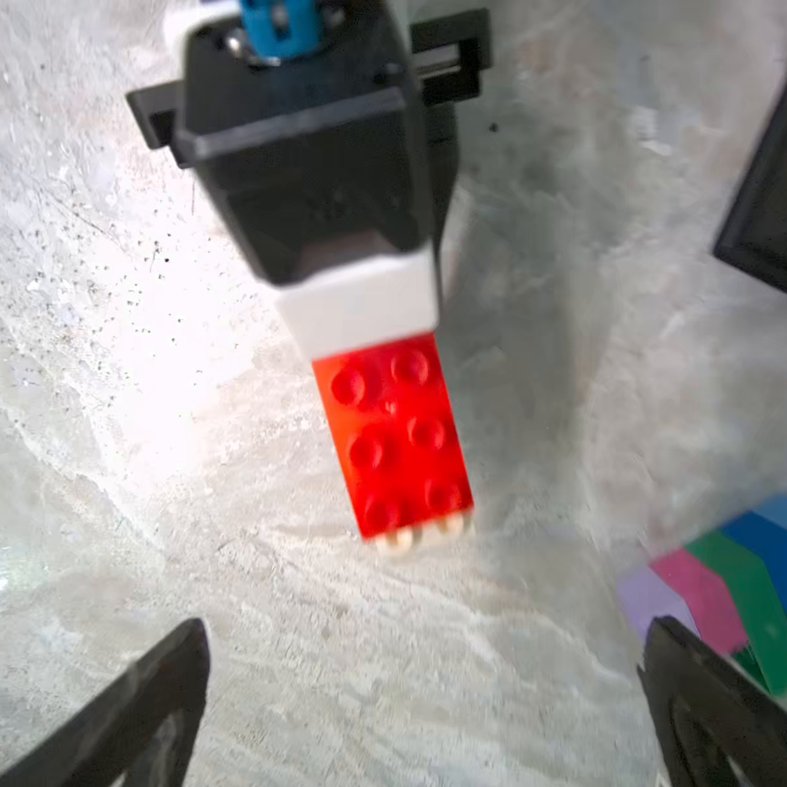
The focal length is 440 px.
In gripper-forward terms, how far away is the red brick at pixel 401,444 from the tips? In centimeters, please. 5.3 cm
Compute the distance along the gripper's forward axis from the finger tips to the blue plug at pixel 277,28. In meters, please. 0.019 m
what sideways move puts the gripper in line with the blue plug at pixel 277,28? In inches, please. left 0.9 in
